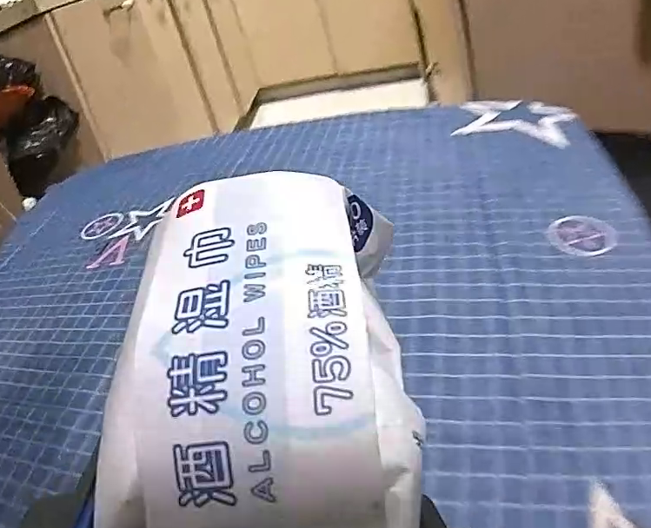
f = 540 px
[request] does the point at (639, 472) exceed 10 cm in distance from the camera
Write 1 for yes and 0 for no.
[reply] 1
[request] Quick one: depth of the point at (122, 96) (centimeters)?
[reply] 121.9
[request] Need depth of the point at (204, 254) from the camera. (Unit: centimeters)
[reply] 10.8
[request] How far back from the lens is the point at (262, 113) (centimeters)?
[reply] 238.6
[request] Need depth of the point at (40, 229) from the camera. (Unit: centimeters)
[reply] 48.5
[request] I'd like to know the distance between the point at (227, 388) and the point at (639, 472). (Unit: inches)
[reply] 6.9
